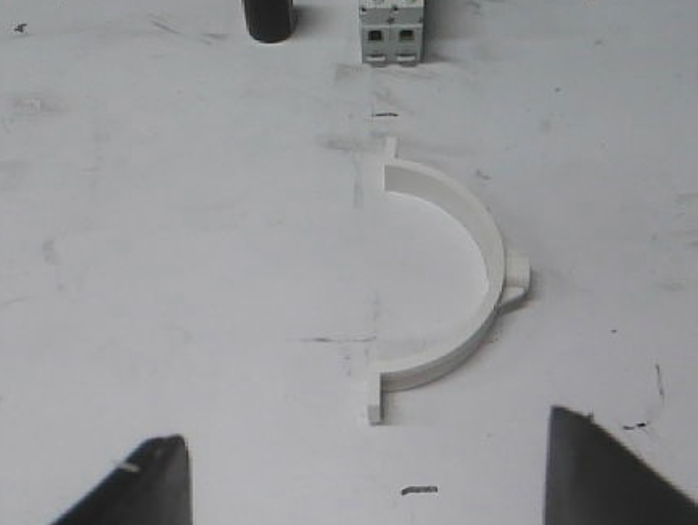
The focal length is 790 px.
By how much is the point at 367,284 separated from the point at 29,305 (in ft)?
0.540

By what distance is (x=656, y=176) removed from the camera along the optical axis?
0.417m

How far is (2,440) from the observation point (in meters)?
0.351

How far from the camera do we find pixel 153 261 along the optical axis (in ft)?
1.315

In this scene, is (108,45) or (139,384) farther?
(108,45)

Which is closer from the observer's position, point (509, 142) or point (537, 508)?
point (537, 508)

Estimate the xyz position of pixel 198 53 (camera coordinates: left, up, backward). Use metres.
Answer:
(0.091, 0.125, -0.482)

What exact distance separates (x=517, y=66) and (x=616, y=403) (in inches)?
8.36

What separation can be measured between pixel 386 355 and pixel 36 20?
32.0cm

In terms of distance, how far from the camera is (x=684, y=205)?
15.97 inches

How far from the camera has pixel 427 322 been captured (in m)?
0.376

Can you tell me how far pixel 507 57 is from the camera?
1.541 feet

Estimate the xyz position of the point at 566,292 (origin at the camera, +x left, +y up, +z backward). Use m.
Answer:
(-0.105, -0.014, -0.381)

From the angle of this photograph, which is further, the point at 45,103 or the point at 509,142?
the point at 45,103

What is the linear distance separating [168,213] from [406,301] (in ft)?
0.443

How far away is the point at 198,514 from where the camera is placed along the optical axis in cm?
33.0

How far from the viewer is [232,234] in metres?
0.408

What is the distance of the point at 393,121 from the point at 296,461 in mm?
202

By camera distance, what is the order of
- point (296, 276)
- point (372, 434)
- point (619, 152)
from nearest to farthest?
1. point (372, 434)
2. point (296, 276)
3. point (619, 152)

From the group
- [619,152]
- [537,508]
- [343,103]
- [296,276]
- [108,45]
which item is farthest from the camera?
[108,45]

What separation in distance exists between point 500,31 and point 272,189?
177 mm

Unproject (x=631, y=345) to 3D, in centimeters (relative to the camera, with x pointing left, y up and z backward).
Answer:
(-13.0, -3.8, -36.4)

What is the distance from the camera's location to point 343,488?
1.093ft
